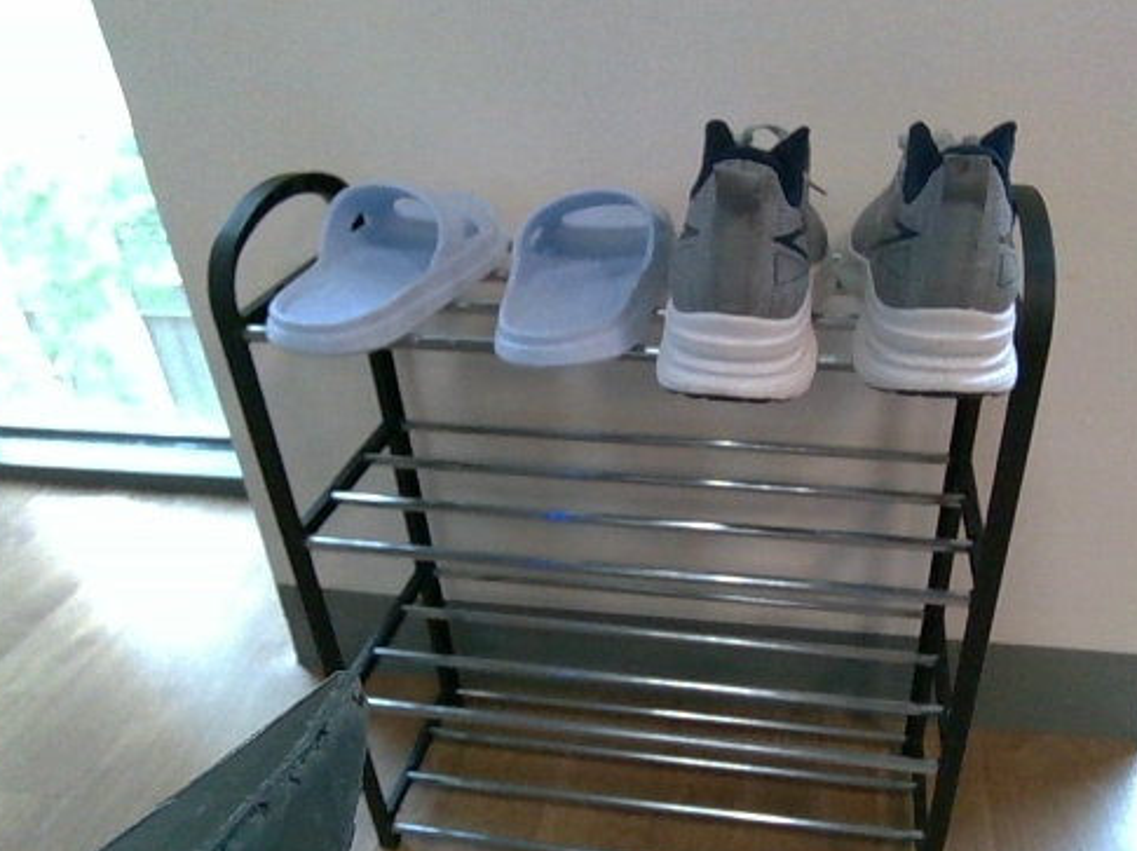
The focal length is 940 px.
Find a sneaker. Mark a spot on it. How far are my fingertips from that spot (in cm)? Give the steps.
Where the fingertips would meet: at (751, 706), depth ≈ 10.0 cm
Sneaker: at (737, 334), depth ≈ 49.6 cm
Ahead = object depth - fingertip depth = 49.6 - 10.0 = 39.6 cm
Right of the fingertips ≈ 2.3 cm
Down from the fingertips ≈ -10.9 cm
Straight-line distance = √(ahead² + right² + down²) = √(39.6² + 2.3² + (-10.9)²) = 41.1 cm
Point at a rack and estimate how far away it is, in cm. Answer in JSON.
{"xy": [655, 737], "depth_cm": 94.0}
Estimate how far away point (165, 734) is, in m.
1.006
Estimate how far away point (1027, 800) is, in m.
0.904
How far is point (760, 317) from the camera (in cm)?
49.3
